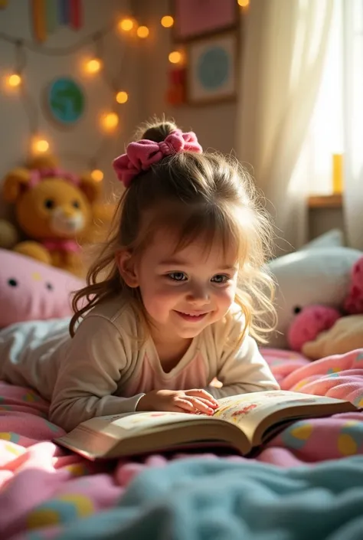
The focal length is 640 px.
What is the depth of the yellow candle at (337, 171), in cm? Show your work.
Endpoints: (337, 153), (337, 194)
True span ≈ 14.3 cm
Span in pixels = 194 - 153 = 41 px
Distance from the camera = focal length · true span / span in pixels = 640 · 14.3 / 41 = 223.2 cm
